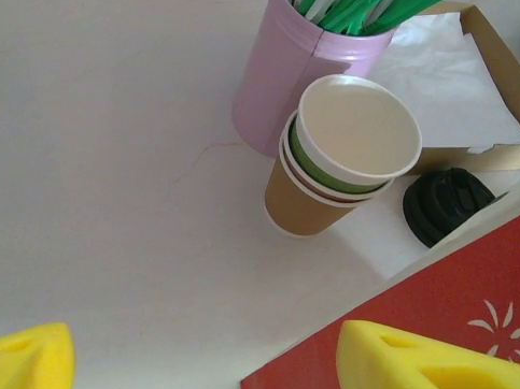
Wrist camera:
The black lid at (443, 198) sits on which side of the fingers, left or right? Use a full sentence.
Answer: With respect to the fingers, the black lid at (443, 198) is located on the right.
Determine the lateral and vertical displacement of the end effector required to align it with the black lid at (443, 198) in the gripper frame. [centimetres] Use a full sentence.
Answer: The sideways and vertical offset from the gripper's axis to the black lid at (443, 198) is 22.6 cm to the right and 10.9 cm down.
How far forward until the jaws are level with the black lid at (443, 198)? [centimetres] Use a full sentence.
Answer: For the fingertips to be even with the black lid at (443, 198), the arm must advance 28.4 cm.
